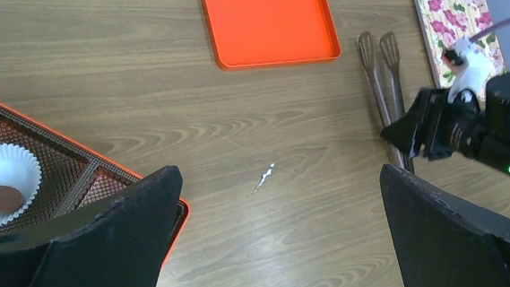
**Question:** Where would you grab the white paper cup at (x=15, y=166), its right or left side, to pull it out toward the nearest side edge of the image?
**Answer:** Left

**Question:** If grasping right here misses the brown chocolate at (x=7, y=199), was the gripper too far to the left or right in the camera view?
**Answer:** Right

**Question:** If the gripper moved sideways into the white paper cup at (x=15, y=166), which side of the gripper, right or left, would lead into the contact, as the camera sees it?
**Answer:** Left

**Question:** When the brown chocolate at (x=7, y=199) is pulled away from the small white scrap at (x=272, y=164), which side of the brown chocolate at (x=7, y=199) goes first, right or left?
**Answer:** Left

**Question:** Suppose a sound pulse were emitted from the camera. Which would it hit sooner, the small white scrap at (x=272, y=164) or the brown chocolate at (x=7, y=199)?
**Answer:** The brown chocolate

